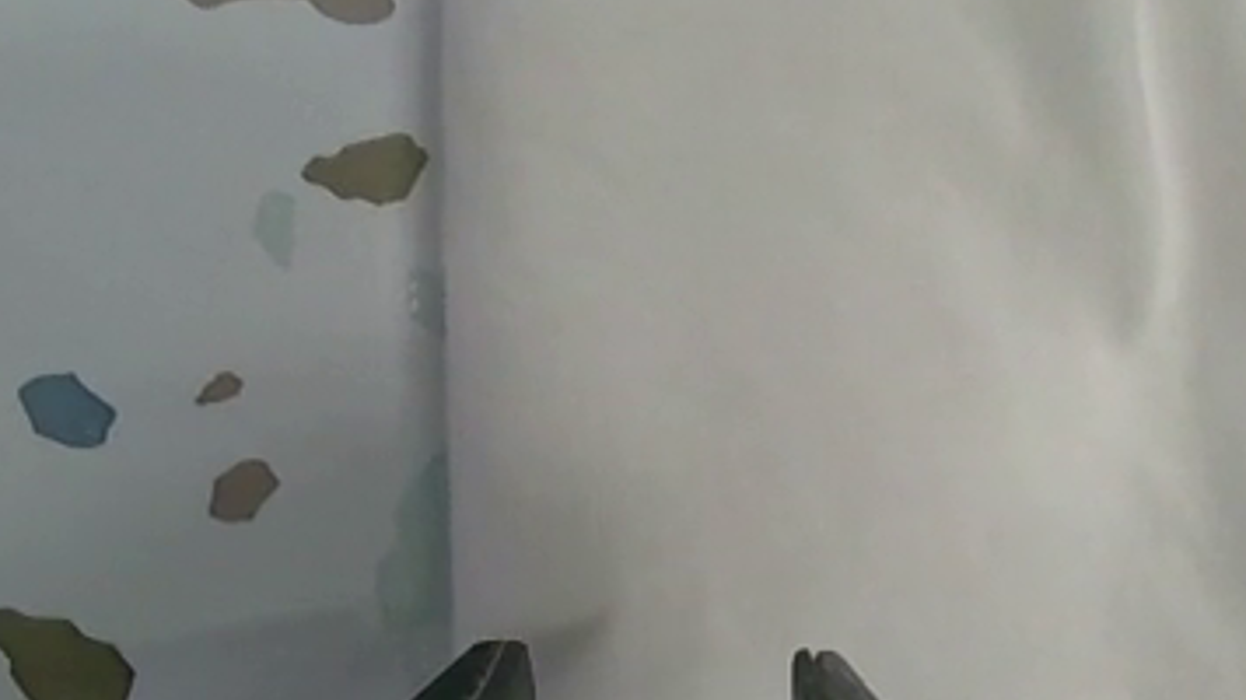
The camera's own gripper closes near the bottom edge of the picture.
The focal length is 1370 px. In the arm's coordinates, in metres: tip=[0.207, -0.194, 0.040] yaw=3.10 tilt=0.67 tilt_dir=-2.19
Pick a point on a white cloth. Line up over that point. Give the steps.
White cloth: at (925, 239)
Spot straight below the gripper: (571, 574)
Gap right in the picture ≈ 0.050 m
Gap up in the picture ≈ 0.040 m
Picture right, in the arm's axes = (cos(yaw), sin(yaw)) = (cos(3.10), sin(3.10)) = (-0.999, 0.042)
Picture up, in the arm's axes = (-sin(yaw), cos(yaw)) = (-0.042, -0.999)
Move = gap right × picture right + gap up × picture up = 0.050 × (-0.999, 0.042) + 0.040 × (-0.042, -0.999) = (-0.052, -0.038) m
Target = tip + move = (0.207, -0.194) + (-0.052, -0.038) = (0.155, -0.232) m
Length of the move = √((-0.052)² + (-0.038)²) = 0.064 m
Lined up before the move (within 0.02 m)? 0.064 ≥ 0.02, so no
